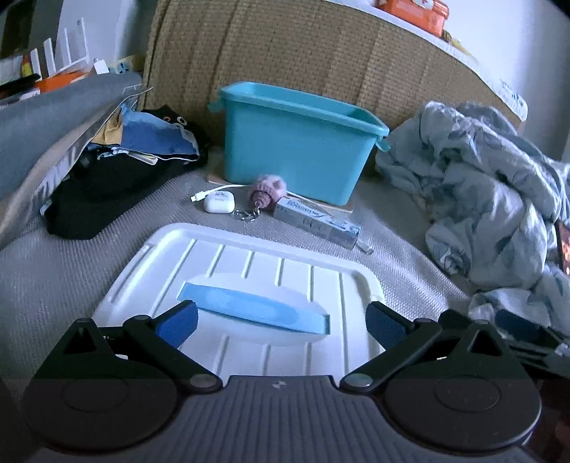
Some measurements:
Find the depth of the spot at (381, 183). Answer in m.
0.566 metres

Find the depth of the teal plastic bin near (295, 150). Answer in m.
0.387 metres

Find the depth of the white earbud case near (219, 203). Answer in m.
0.354 metres

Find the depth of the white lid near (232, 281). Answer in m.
0.248 metres

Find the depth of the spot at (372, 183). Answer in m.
0.570 metres

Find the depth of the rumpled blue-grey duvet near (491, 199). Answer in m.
0.313 metres

